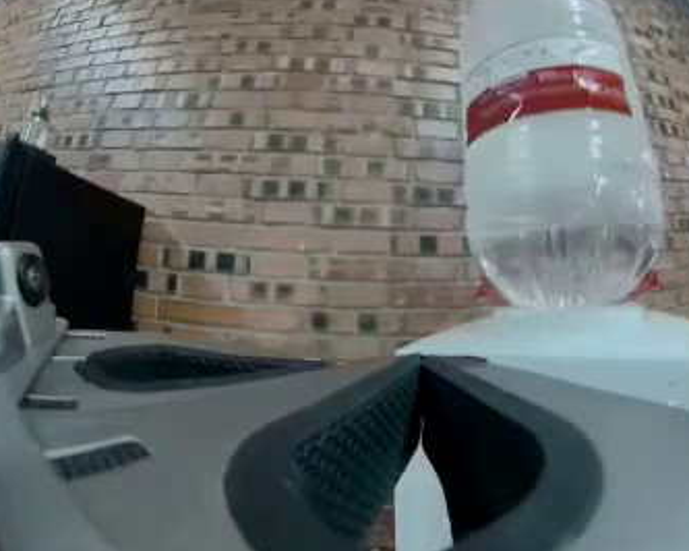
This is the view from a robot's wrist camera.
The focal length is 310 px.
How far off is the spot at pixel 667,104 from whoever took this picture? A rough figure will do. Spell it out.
sixty-three centimetres
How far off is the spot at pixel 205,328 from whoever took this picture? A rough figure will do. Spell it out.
seventy-four centimetres
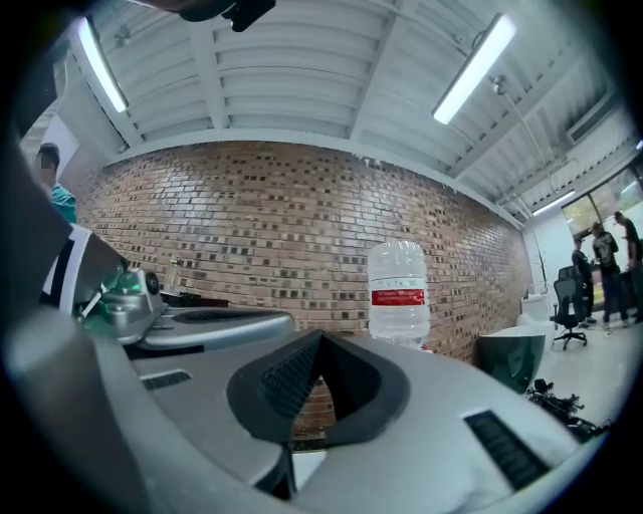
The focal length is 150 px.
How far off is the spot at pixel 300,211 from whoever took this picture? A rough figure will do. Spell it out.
one hundred two centimetres
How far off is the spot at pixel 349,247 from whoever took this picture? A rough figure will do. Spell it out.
one hundred one centimetres
